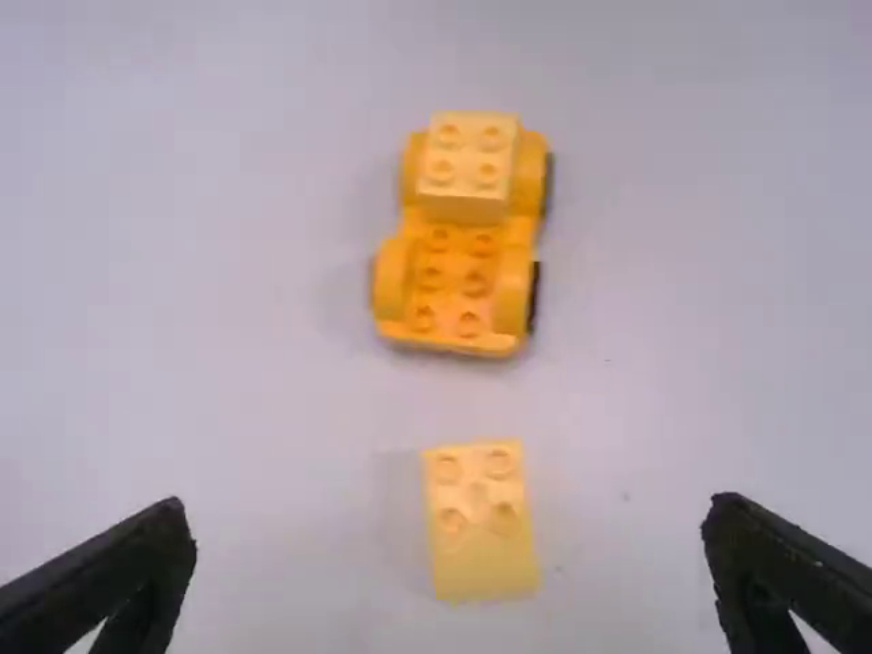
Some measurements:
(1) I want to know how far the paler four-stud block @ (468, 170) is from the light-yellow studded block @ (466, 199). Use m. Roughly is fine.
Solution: 0.01m.
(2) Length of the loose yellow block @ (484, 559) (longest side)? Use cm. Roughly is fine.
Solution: 5cm.
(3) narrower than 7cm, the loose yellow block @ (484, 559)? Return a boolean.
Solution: True
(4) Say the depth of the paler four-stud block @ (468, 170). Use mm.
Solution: 186mm.
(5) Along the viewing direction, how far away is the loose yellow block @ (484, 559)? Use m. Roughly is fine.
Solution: 0.16m.
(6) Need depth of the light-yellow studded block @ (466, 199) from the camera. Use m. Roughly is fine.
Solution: 0.18m.
